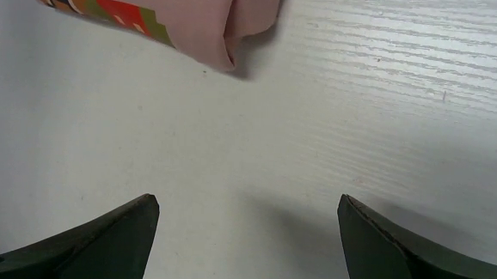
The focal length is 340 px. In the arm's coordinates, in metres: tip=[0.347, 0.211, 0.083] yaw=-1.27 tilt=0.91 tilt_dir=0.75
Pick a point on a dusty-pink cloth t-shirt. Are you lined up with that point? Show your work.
Dusty-pink cloth t-shirt: at (197, 3)
Where the gripper would land, going straight down: (305, 184)
Offset right in the picture ≈ -0.045 m
Offset up in the picture ≈ 0.101 m
Picture right, in the arm's axes = (cos(yaw), sin(yaw)) = (cos(-1.27), sin(-1.27)) = (0.296, -0.955)
Picture up, in the arm's axes = (-sin(yaw), cos(yaw)) = (0.955, 0.296)
Move = offset right × picture right + offset up × picture up = -0.045 × (0.296, -0.955) + 0.101 × (0.955, 0.296) = (0.083, 0.073) m
Goal = tip + move = (0.347, 0.211) + (0.083, 0.073) = (0.430, 0.284) m
Length of the move = √(0.083² + 0.073²) = 0.111 m
Lined up (within 0.02 m)? 0.111 ≥ 0.02, so no
